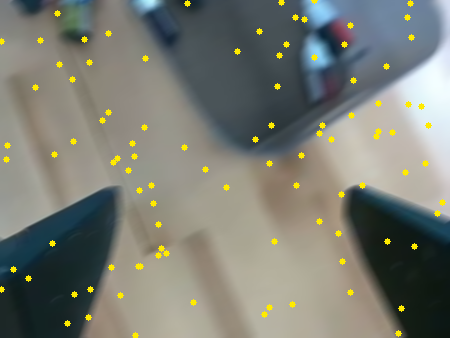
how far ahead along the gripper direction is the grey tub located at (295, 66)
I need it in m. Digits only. 0.17
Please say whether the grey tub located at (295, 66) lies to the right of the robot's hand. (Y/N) Y
